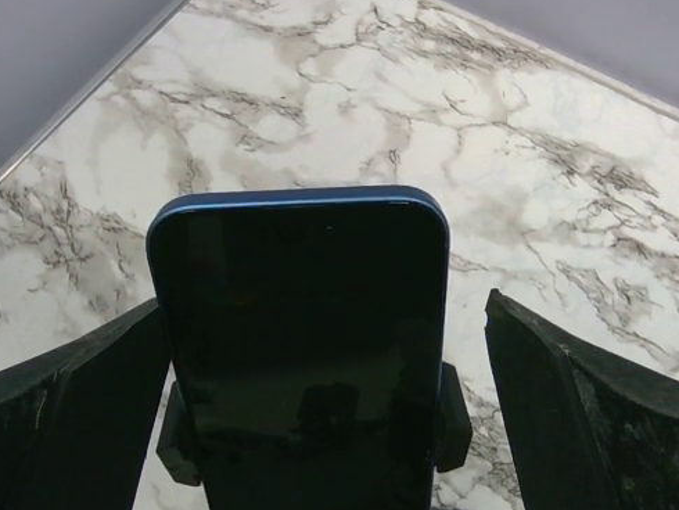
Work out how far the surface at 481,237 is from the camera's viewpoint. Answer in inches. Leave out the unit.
15.8

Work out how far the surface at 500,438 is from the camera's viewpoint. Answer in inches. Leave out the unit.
13.8

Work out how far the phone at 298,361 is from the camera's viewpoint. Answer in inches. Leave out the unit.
5.5

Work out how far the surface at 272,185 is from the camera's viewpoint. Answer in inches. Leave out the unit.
16.8

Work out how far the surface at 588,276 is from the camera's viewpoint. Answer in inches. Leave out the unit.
15.2

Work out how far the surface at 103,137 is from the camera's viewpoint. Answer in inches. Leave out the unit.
17.7

